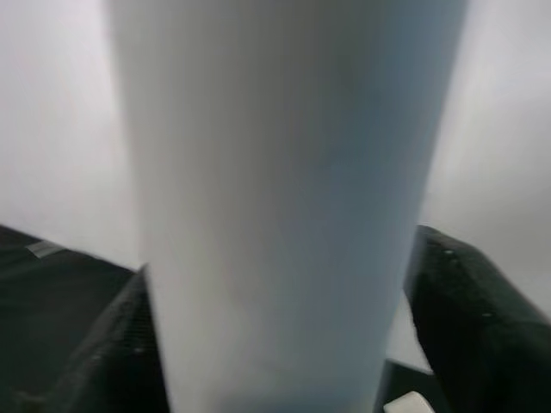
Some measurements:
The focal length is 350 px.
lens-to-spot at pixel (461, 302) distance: 6.4 centimeters
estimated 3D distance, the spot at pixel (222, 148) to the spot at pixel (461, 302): 5.1 centimeters
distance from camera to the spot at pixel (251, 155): 5.6 centimeters
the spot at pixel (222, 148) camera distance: 5.8 centimeters
